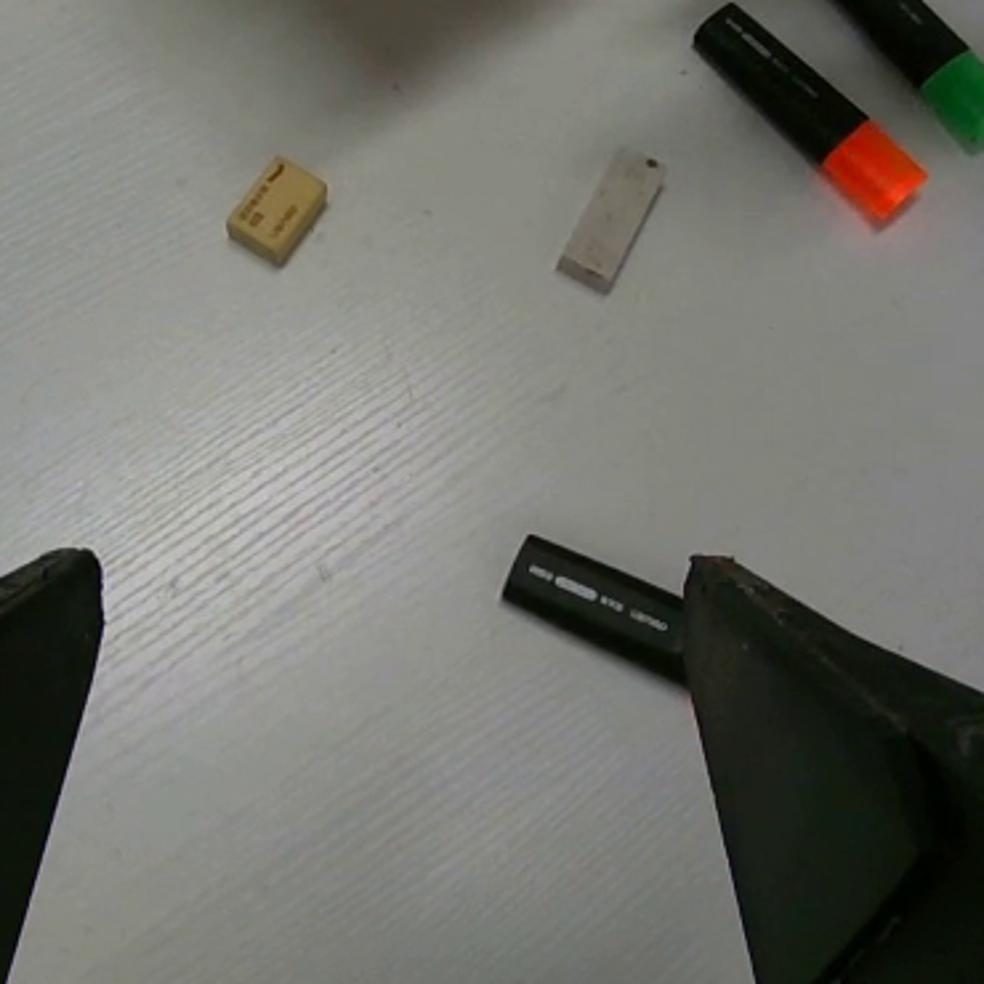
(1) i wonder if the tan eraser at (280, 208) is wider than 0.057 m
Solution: nope
